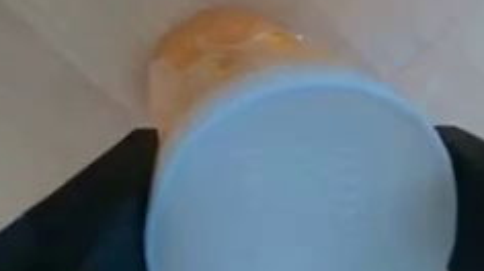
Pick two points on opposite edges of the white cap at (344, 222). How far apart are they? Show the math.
Physical size ≈ 4.1 cm
Edge pixels: (148, 222), (454, 222)
Size in the image = 454 - 148 = 306 px
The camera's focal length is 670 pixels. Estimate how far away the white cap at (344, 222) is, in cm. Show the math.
Distance from the camera = focal length · physical size / size in the image = 670 · 4.1 / 306 = 9.0 cm
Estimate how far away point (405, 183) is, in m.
0.090
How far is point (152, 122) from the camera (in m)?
0.146
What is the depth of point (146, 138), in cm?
10.4
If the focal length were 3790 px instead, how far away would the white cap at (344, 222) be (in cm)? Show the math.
Distance from the camera = focal length · physical size / size in the image = 3790 · 4.1 / 306 = 50.8 cm
